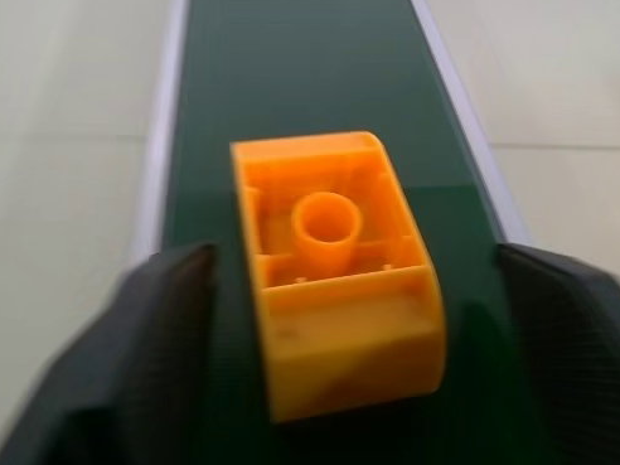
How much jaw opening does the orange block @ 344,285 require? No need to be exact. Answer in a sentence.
I'd say 3 centimeters.

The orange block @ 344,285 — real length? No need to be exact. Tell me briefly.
6 centimeters end to end.

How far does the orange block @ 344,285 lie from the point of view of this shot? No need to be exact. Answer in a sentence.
It's about 9 centimeters away.

